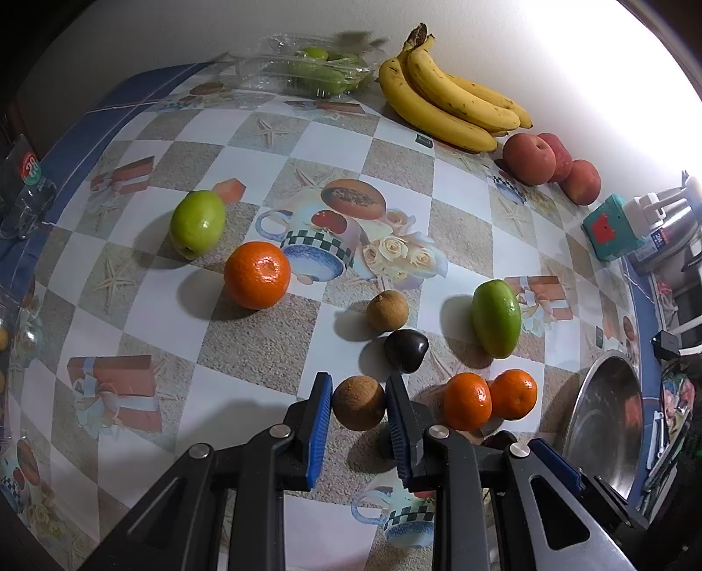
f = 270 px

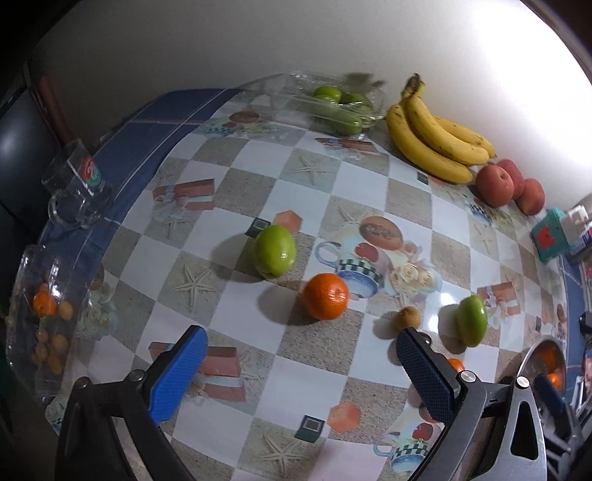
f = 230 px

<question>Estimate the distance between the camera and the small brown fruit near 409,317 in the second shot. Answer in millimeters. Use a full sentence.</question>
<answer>The picture puts the small brown fruit near 409,317 in the second shot at a depth of 183 millimeters.</answer>
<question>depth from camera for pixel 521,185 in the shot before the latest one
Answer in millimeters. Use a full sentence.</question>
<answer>Looking through the camera, pixel 521,185 in the shot before the latest one is about 276 millimeters away.</answer>
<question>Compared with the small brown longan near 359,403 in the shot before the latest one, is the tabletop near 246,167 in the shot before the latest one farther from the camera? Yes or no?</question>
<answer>yes</answer>
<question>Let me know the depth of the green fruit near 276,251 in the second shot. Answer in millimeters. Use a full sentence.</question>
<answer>The distance between the lens and the green fruit near 276,251 in the second shot is 190 millimeters.</answer>
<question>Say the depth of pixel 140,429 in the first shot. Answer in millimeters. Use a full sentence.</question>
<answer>Pixel 140,429 in the first shot appears at a camera distance of 120 millimeters.</answer>
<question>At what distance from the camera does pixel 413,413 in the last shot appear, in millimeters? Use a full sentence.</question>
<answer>The estimated depth of pixel 413,413 in the last shot from the camera is 164 millimeters.</answer>
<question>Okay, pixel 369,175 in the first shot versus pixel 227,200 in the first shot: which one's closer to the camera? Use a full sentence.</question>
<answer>Looking at pixel 369,175 in the first shot and pixel 227,200 in the first shot, the camera sits closer to pixel 227,200 in the first shot.</answer>
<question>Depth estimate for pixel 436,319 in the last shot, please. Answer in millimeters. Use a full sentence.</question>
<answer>The estimated depth of pixel 436,319 in the last shot from the camera is 205 millimeters.</answer>
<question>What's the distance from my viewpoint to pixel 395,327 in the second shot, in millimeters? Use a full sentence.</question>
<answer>The camera depth at pixel 395,327 in the second shot is 202 millimeters.</answer>
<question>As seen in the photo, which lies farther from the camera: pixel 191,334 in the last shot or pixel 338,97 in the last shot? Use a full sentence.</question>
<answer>Seen from the camera, of pixel 191,334 in the last shot and pixel 338,97 in the last shot the further one is pixel 338,97 in the last shot.</answer>
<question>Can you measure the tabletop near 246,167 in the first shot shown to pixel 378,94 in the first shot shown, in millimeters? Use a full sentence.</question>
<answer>Measured in 3D, the distance from the tabletop near 246,167 in the first shot shown to pixel 378,94 in the first shot shown is 231 millimeters.</answer>
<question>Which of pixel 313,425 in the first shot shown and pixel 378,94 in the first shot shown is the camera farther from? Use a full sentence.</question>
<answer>From the camera's viewpoint, the farther of pixel 313,425 in the first shot shown and pixel 378,94 in the first shot shown is pixel 378,94 in the first shot shown.</answer>
